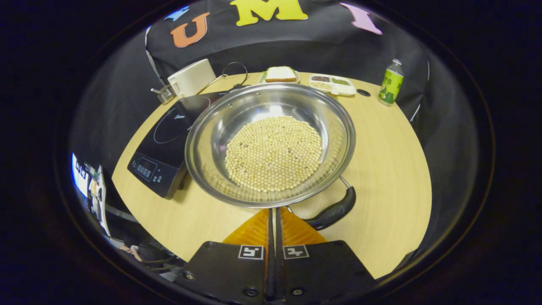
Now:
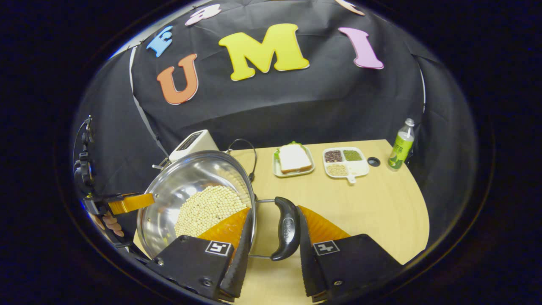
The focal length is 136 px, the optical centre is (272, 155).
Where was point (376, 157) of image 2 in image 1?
[367, 91]
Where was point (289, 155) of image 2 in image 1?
[277, 71]
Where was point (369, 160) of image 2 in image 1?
[359, 90]
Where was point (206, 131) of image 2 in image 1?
[205, 60]
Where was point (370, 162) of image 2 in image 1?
[360, 92]
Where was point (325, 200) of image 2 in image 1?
hidden
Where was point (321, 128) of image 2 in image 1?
[316, 65]
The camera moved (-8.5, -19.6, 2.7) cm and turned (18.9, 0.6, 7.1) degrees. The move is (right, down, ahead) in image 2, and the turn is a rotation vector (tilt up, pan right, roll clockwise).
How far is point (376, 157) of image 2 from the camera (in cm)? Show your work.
Match in image 1: (367, 91)
Lens distortion: too large to triangulate
Depth ≈ 42.7 cm
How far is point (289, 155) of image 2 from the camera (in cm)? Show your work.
Match in image 1: (277, 71)
Lens distortion: too large to triangulate
Depth ≈ 50.8 cm
